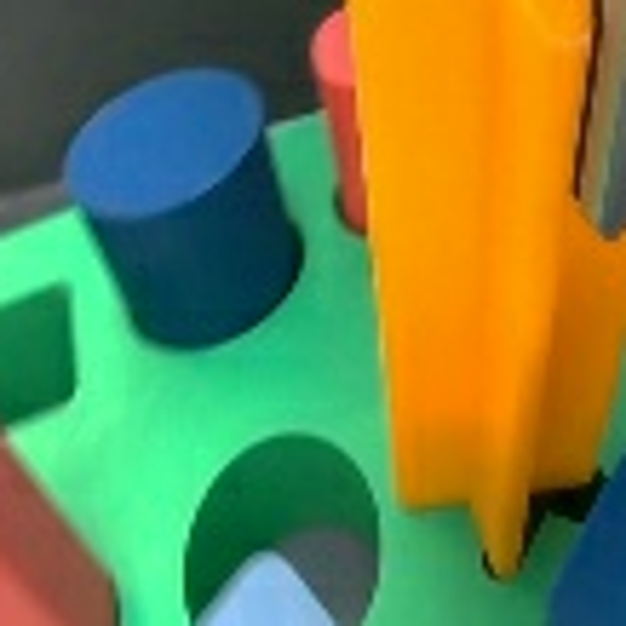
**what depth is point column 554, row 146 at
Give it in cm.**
Approximately 12.3 centimeters.

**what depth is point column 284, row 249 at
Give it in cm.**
Approximately 27.3 centimeters.

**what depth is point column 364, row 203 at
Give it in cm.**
Approximately 27.2 centimeters.

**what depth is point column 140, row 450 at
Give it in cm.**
Approximately 26.7 centimeters.

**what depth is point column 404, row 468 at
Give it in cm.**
Approximately 22.7 centimeters.

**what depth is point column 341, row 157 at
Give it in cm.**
Approximately 26.4 centimeters.

